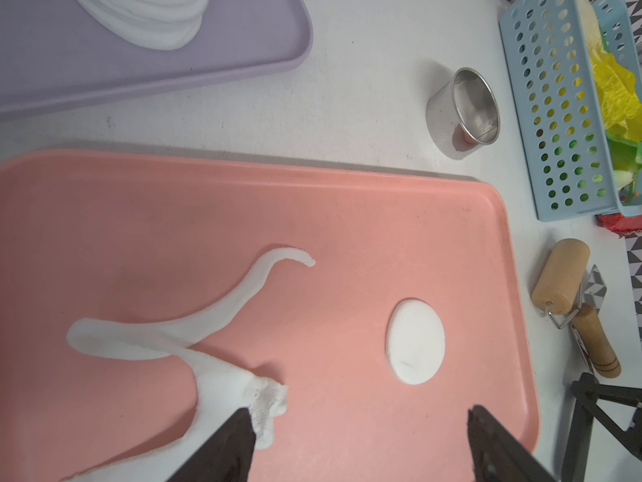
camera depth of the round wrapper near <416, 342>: 22.6 centimeters
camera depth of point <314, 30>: 23.8 centimeters
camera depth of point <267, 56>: 21.1 centimeters
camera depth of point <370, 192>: 23.5 centimeters
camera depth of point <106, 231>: 15.4 centimeters
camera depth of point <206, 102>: 18.9 centimeters
